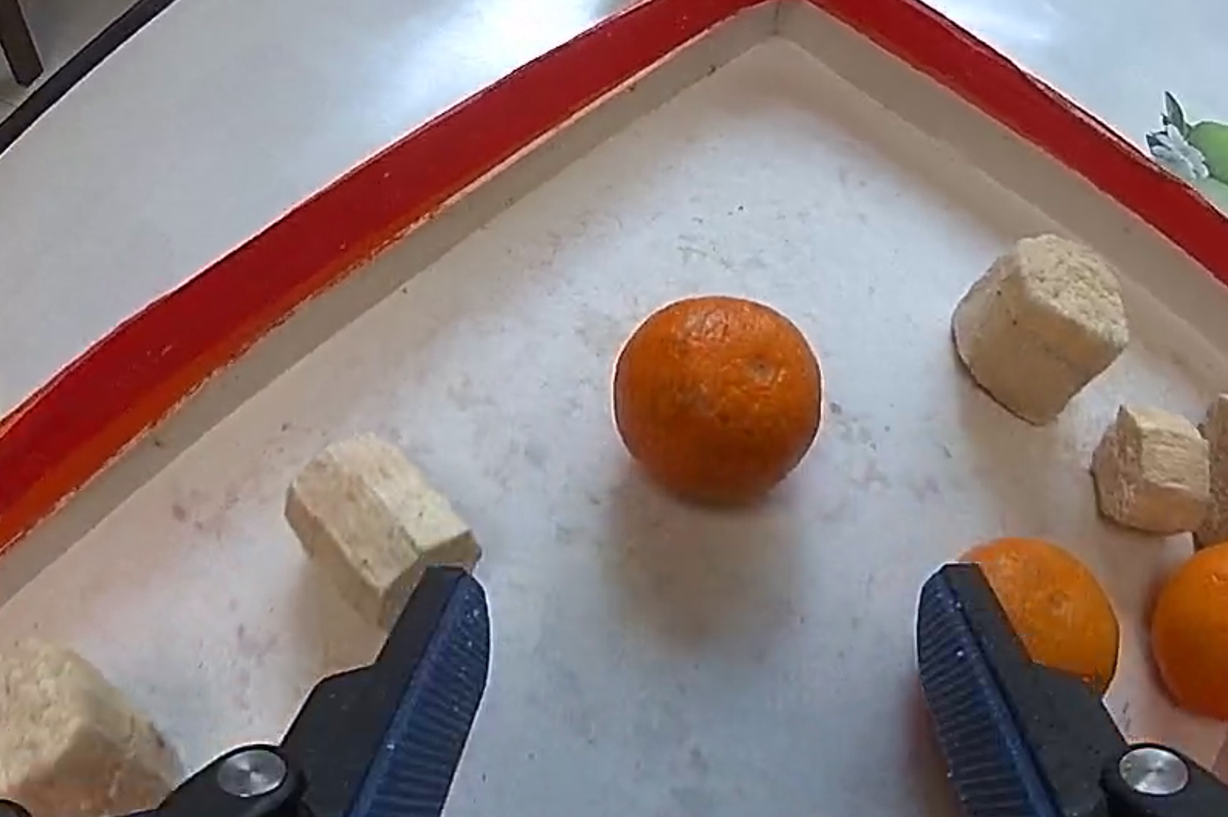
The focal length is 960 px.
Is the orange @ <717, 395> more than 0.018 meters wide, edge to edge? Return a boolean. true
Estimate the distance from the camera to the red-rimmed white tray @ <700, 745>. approximately 0.150 meters
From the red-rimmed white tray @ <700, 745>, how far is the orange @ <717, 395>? approximately 0.059 meters
